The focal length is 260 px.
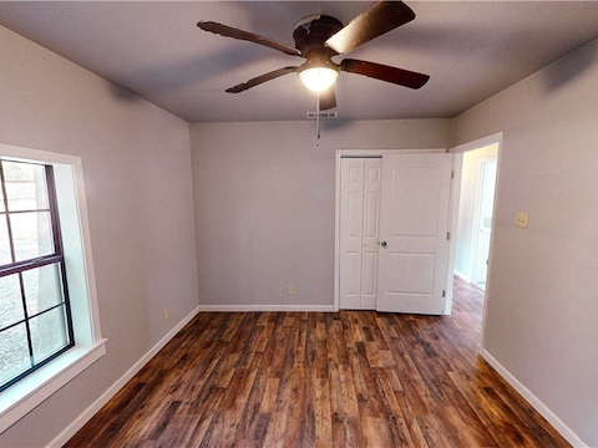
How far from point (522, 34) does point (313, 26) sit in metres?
1.14

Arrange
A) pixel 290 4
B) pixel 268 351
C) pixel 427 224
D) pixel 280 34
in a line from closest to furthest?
pixel 290 4
pixel 280 34
pixel 268 351
pixel 427 224

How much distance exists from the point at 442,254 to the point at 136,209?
3258mm

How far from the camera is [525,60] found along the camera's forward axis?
159 centimetres

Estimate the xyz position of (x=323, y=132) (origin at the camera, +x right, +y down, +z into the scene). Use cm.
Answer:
(31, -108, 306)

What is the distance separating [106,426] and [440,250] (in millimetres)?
3391

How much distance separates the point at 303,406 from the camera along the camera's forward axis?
1867 millimetres

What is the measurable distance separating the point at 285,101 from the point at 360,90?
27.5 inches

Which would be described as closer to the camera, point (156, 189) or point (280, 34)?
point (280, 34)

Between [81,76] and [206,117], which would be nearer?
[81,76]

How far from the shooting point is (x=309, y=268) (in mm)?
3313

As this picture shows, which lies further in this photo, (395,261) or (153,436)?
(395,261)

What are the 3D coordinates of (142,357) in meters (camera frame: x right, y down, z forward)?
(-1.38, 1.20, 2.39)

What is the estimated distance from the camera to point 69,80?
1715mm

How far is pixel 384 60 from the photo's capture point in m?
1.67

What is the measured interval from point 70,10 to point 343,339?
3.04 m

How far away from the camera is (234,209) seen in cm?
329

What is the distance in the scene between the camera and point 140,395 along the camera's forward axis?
6.72 ft

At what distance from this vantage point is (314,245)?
3272mm

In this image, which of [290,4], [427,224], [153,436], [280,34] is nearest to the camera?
[290,4]

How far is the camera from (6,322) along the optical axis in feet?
5.01

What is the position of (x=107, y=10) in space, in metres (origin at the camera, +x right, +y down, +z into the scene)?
(-0.87, -0.98, 1.24)

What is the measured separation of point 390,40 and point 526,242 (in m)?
1.71
